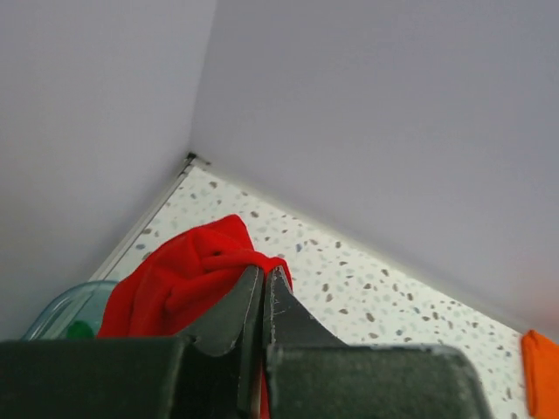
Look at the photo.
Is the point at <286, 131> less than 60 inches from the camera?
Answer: yes
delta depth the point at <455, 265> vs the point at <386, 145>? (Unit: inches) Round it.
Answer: Around 6 inches deeper.
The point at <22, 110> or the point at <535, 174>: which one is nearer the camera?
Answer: The point at <22, 110> is nearer the lens.
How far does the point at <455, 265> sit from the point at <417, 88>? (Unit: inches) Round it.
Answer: It comes to 18 inches.
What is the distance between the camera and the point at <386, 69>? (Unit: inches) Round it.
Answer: It's roughly 21 inches from the lens.
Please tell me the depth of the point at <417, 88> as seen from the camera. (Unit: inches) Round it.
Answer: The depth is 21 inches.
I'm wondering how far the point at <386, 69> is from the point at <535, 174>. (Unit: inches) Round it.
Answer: Around 12 inches, point to point.
